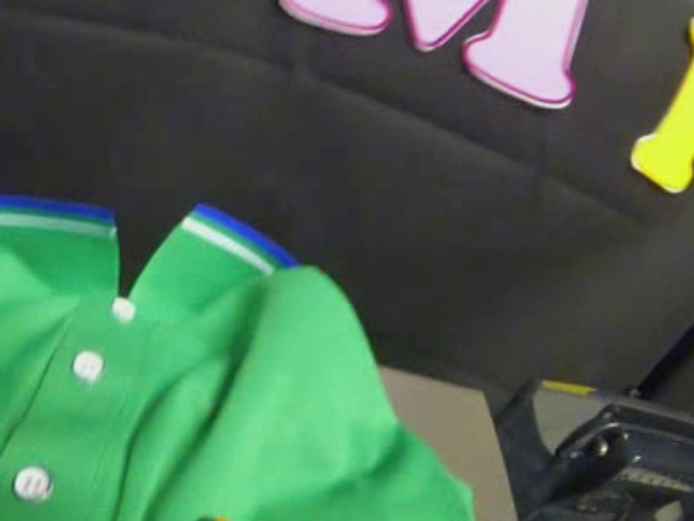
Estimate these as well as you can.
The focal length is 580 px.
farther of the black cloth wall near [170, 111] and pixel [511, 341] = pixel [511, 341]
